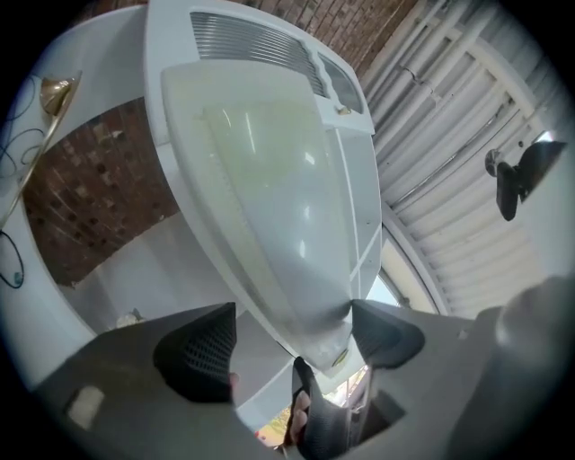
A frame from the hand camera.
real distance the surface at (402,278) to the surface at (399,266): 171 mm
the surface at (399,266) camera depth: 1201 mm
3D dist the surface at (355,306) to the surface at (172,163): 192 mm
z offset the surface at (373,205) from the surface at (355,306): 462 mm
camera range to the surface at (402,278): 1221 mm
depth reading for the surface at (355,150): 475 mm
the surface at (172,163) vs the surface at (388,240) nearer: the surface at (172,163)
